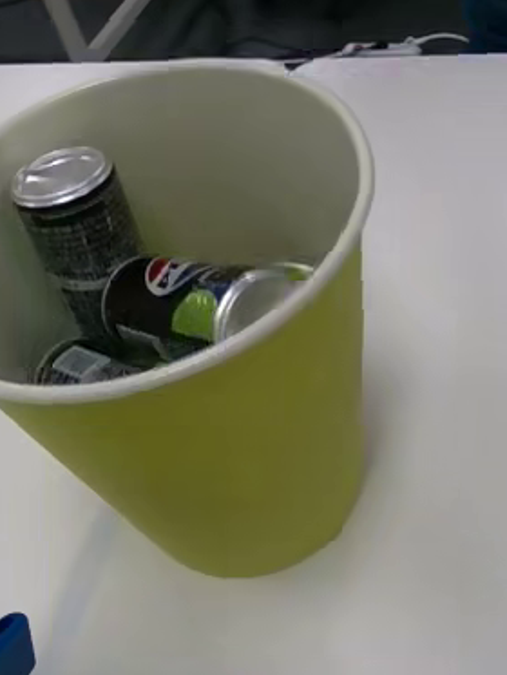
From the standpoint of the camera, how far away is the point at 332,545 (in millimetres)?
428

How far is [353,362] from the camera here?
0.333 metres

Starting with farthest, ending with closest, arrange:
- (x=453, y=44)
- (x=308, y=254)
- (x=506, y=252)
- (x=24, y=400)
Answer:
(x=453, y=44), (x=506, y=252), (x=308, y=254), (x=24, y=400)

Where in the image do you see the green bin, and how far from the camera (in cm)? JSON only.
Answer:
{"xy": [223, 462], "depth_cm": 30.2}

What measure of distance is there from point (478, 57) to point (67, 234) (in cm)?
54.2

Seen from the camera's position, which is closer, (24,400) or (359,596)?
(24,400)

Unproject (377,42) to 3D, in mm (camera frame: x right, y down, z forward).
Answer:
(416, -969, 2465)

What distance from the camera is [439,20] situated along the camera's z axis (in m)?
2.455

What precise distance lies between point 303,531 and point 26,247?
0.698 ft

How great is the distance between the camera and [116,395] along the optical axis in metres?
0.245

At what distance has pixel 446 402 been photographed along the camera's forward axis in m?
0.476

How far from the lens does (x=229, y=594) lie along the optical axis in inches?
16.69

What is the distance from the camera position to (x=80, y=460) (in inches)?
11.85

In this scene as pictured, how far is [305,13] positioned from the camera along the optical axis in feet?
8.797

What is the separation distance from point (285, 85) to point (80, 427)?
192mm

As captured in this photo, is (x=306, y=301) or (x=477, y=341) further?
(x=477, y=341)

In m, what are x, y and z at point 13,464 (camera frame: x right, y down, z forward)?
(-0.176, 0.095, 0.532)

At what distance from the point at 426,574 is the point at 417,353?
0.551 feet
